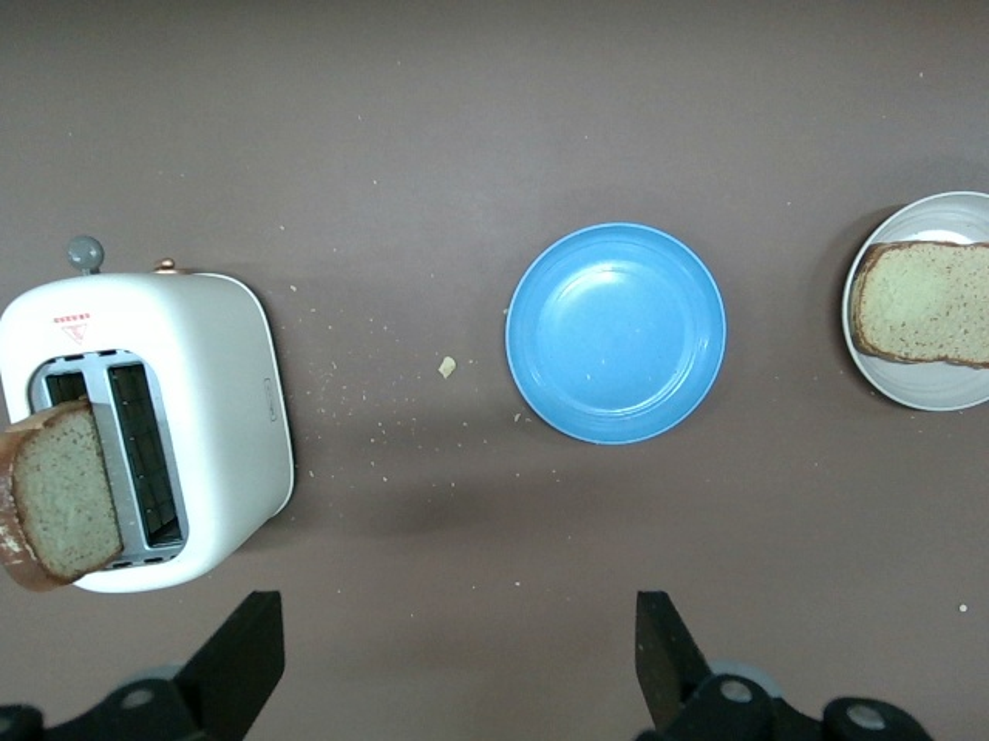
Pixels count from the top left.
To aim the arm at the toaster located at <166, 348>, jog it 21.1 centimetres to the left and 6.1 centimetres up.
Measured sideways from the fingers, the position of the top bread slice located at <59, 531> is 25.7 centimetres to the left.
With respect to the gripper tips, the lateral displacement of the plate located at <615, 331> is 11.6 centimetres to the right.
Along the tool axis, the toaster located at <166, 348> sits beyond the tool tip by 23.6 centimetres.
